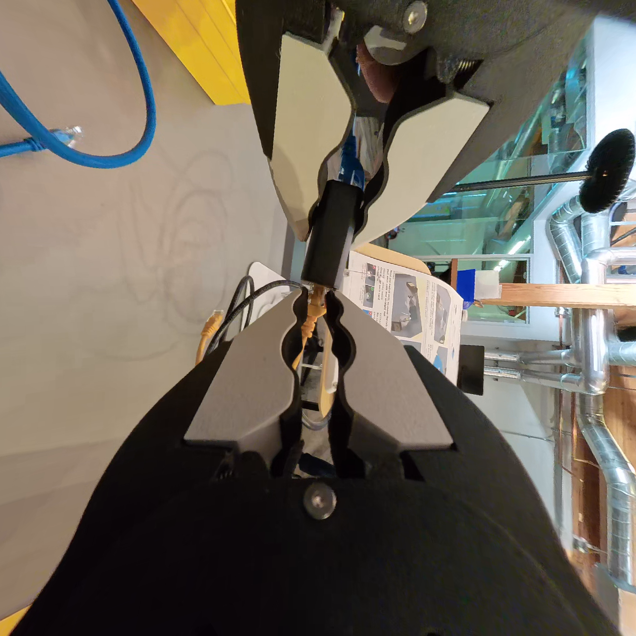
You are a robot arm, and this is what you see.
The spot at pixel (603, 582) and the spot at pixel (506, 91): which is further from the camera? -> spot at pixel (603, 582)
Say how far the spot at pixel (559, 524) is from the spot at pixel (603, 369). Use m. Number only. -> 2.38
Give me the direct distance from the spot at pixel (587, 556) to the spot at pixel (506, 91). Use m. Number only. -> 4.60
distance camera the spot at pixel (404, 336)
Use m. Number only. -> 0.53
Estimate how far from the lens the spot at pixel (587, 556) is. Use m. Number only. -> 2.77
